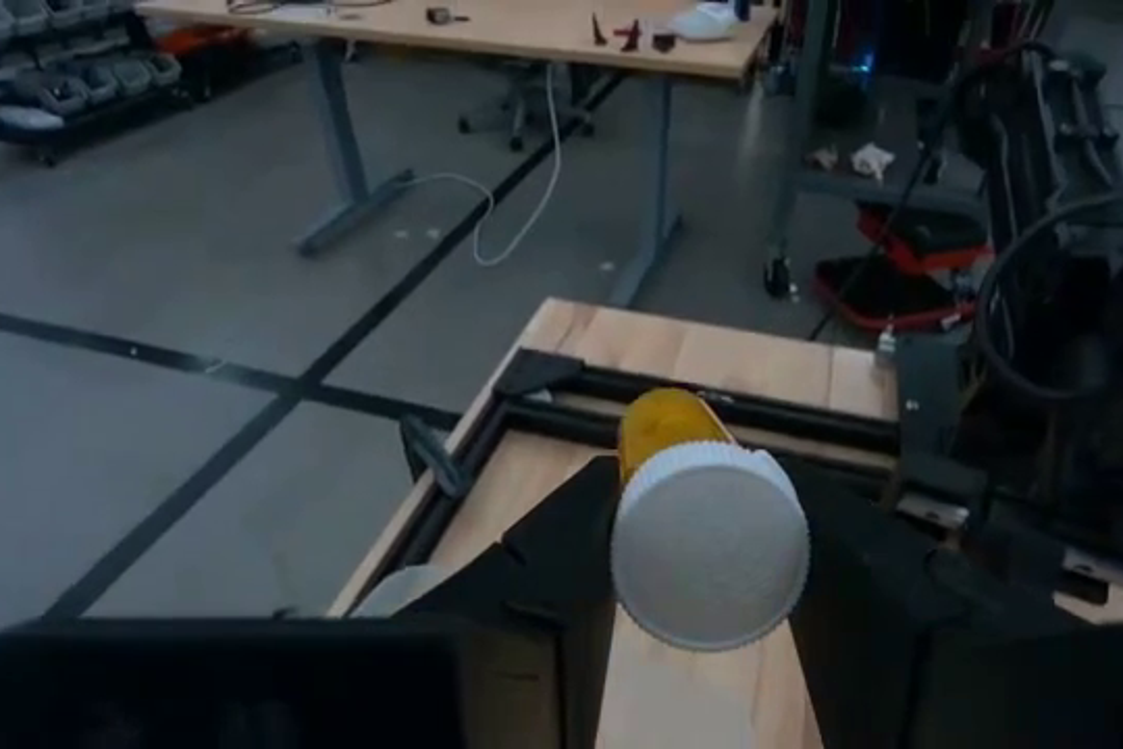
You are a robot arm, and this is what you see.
How much jaw opening does the white cap require?
Around 1.0in, I'd say.
Please report the distance between the lens and the white cap.
Approximately 3.3in.
